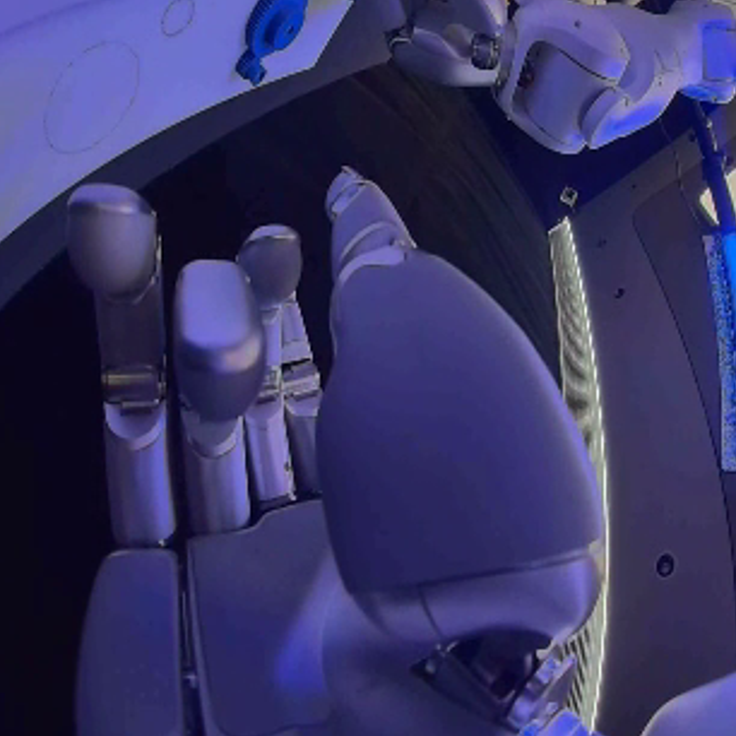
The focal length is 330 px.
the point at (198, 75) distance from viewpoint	7.0 inches
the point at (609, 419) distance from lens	49.8 inches
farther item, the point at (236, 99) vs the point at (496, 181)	the point at (496, 181)
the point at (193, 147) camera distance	10.4 inches
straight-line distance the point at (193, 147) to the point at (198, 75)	4.0 inches
